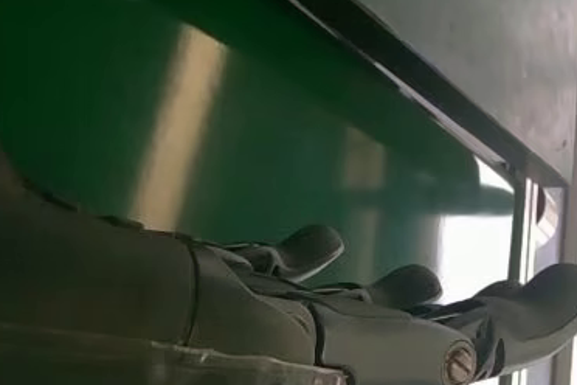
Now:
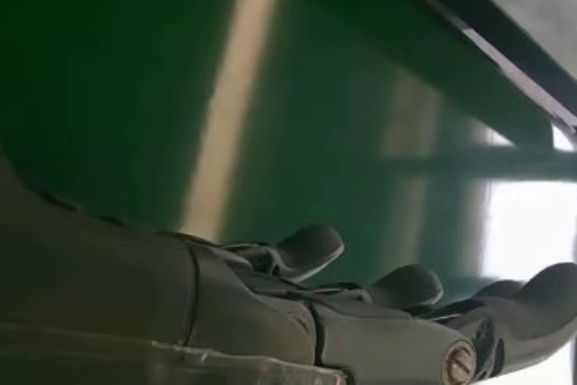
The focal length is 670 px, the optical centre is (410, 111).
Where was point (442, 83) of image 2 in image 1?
[346, 116]
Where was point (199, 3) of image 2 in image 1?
[50, 29]
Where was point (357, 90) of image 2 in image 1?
[244, 124]
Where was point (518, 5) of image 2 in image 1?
[424, 37]
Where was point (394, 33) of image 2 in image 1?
[290, 64]
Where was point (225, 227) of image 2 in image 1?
hidden
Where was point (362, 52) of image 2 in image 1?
[250, 83]
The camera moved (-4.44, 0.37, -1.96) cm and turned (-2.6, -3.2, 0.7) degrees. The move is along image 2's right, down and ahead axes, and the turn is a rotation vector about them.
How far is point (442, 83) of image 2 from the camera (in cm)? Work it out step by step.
Match in image 1: (346, 116)
Lens distortion: small
Without the rotation = (346, 116) rotated by (2.6, 3.2, -0.7) degrees = (383, 86)
Disparity in x = 383 − 442 = -59 px
Pixels from centre = 383 − 410 = -27 px
Depth = (focal length × move right − pixels from centre × move ahead) / disparity = (670 × (-4.44) − (-27) × (-1.96)) / (-59) = (-2974.8 − 52.92) / (-59) = -3027.72 / (-59) = 51.3 cm
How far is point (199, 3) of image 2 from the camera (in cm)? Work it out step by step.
Match in image 1: (50, 29)
Lens distortion: small
Without the rotation = (50, 29) rotated by (2.6, 3.2, -0.7) degrees = (94, 5)
Disparity in x = 94 − 199 = -105 px
Pixels from centre = 94 − 410 = -316 px
Depth = (focal length × move right − pixels from centre × move ahead) / disparity = (670 × (-4.44) − (-316) × (-1.96)) / (-105) = (-2974.8 − 619.36) / (-105) = -3594.16 / (-105) = 34.2 cm
